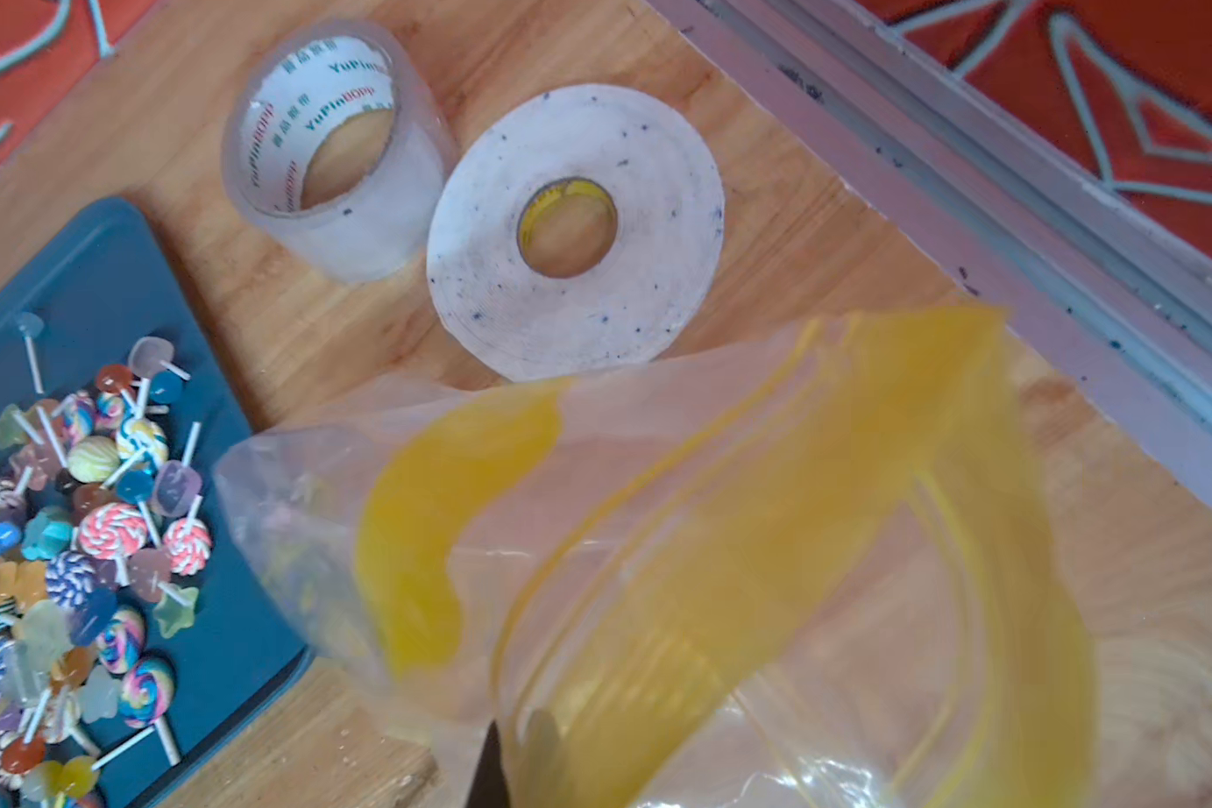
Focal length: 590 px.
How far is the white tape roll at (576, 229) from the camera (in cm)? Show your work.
Real span ~ 12.3 cm
Edges: (428, 255), (723, 204)
Span in pixels = sqrt((723 - 428)**2 + (255 - 204)**2) = 299 px
Distance = focal length * real span / span in pixels = 590 * 12.3 / 299 = 24.3 cm
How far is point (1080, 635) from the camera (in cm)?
17.4
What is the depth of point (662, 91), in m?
0.254
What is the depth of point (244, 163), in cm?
26.1
